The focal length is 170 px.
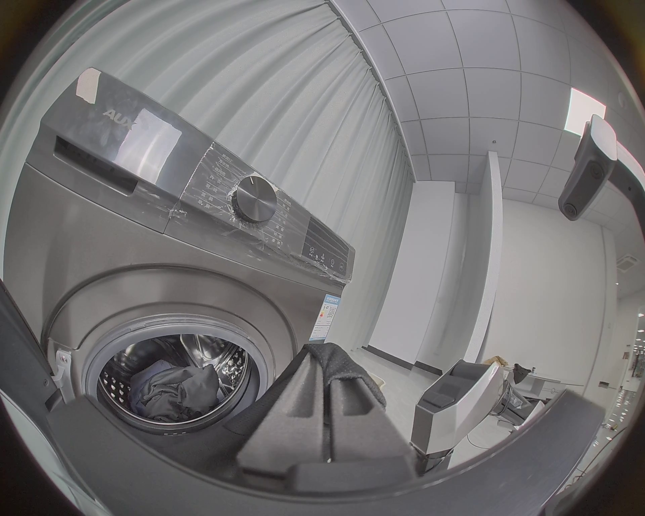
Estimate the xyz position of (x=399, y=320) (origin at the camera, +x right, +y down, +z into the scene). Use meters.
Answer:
(1.056, 0.882, 2.207)

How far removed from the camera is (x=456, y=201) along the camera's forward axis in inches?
94.00

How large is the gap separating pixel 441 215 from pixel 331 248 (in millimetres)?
2742

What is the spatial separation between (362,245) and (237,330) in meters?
1.50

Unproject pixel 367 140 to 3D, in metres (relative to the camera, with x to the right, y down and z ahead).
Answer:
(0.417, -1.082, 1.404)

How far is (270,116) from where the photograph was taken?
2.277 ft

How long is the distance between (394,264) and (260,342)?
248.1cm

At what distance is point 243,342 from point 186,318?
0.10 m

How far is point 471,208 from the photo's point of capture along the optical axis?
2.25 metres

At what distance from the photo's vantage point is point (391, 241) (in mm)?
2205

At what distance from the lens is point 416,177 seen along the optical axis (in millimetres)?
2650

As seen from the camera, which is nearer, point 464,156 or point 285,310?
point 285,310

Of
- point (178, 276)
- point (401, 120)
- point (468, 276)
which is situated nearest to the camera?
point (178, 276)

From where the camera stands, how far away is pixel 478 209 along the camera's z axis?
85.96 inches

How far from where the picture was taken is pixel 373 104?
1.39 m

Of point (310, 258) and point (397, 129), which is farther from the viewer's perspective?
point (397, 129)

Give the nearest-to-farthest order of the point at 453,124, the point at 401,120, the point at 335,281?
1. the point at 335,281
2. the point at 453,124
3. the point at 401,120

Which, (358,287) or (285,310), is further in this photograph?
(358,287)

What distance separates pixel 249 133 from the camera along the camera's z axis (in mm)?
652

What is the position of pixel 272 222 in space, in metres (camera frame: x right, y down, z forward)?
(-0.072, -0.050, 0.243)

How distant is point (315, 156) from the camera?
1.01m

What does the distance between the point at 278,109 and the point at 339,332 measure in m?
1.83

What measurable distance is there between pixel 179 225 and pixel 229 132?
0.76m
